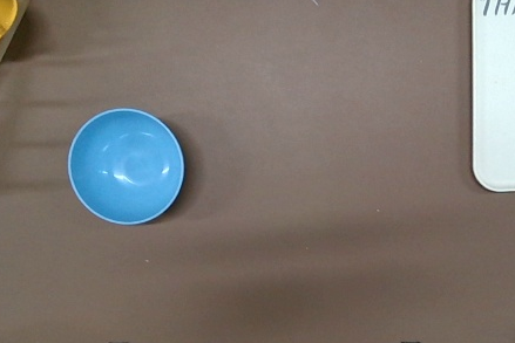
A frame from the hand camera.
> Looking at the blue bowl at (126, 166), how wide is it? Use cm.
13.0 cm wide.
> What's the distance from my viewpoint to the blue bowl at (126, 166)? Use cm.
It's about 56.1 cm away.
